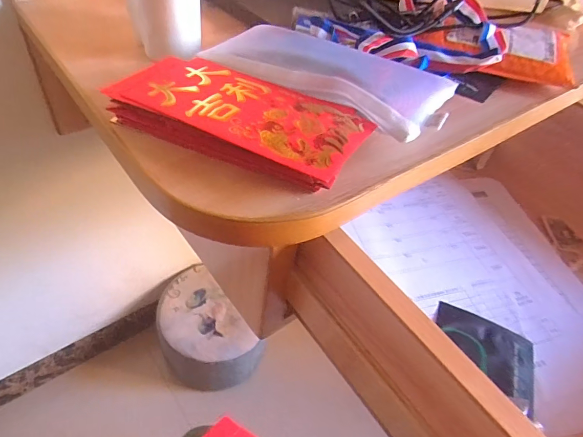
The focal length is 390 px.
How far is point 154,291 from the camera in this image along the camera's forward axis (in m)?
0.948

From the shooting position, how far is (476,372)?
0.775 feet

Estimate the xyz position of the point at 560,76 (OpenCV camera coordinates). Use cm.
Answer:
(25.6, -13.7, 40.1)

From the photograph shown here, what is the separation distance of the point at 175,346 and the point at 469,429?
0.732m

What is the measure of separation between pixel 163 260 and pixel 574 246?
30.35 inches

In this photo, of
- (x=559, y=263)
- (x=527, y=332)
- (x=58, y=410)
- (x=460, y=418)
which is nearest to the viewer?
(x=460, y=418)

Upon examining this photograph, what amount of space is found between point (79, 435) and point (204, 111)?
1.019 metres

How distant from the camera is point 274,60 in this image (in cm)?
33.3

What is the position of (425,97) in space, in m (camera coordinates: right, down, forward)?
(0.103, -0.094, 0.315)

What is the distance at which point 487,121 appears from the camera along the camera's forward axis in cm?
36.0

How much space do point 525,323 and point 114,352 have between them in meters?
0.929

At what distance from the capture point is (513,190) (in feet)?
1.953

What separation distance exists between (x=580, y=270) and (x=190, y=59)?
46.7cm

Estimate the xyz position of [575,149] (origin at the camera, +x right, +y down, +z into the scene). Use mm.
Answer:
(351, -86, 523)

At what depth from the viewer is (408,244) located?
44.9 cm

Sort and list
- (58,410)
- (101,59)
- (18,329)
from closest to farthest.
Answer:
(101,59), (18,329), (58,410)

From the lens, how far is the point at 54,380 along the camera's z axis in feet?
3.043

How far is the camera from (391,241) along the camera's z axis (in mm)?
446

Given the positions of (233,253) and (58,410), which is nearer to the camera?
(233,253)

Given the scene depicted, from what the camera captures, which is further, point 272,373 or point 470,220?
point 272,373

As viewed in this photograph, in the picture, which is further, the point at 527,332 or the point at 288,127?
the point at 527,332

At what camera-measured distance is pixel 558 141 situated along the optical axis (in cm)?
53.4

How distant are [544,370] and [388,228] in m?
0.190
